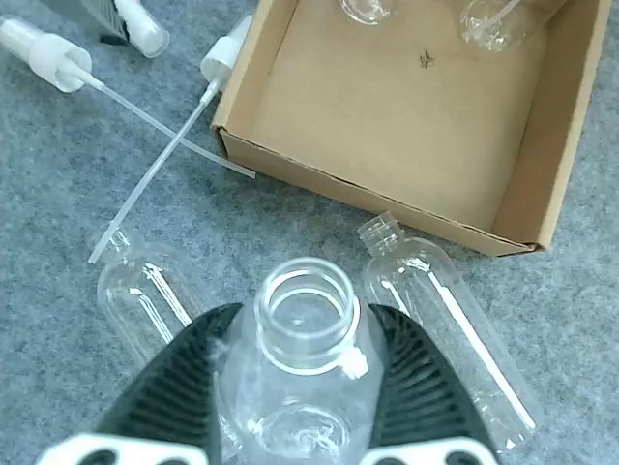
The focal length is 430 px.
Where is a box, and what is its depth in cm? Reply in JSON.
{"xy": [388, 107], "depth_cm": 23.6}
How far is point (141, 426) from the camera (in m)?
0.079
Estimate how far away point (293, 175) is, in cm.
20.7
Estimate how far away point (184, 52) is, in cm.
23.3
